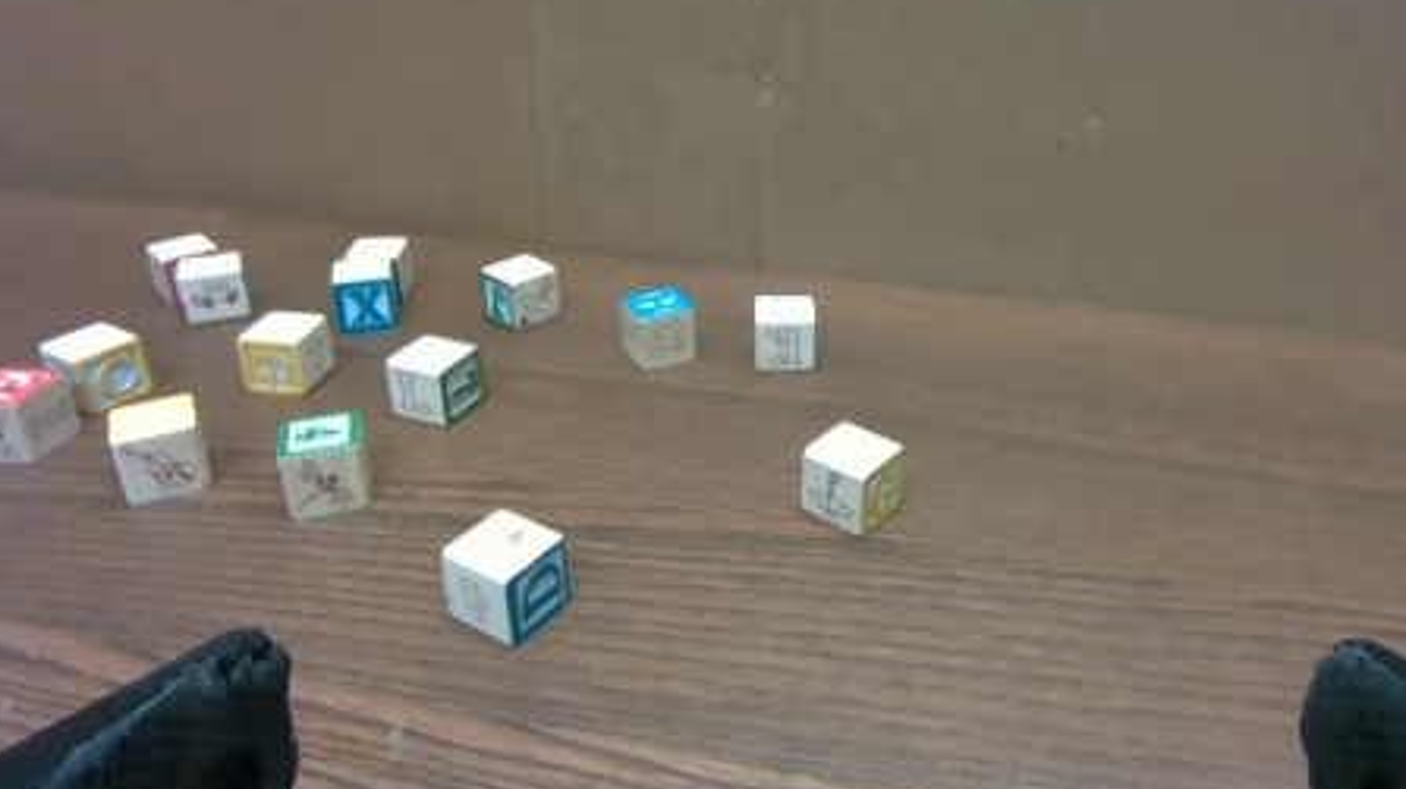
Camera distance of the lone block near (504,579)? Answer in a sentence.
From where the picture was taken, the lone block near (504,579) is about 33.6 cm away.
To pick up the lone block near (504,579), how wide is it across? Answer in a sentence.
Measured across, the lone block near (504,579) comes to 4.5 cm.
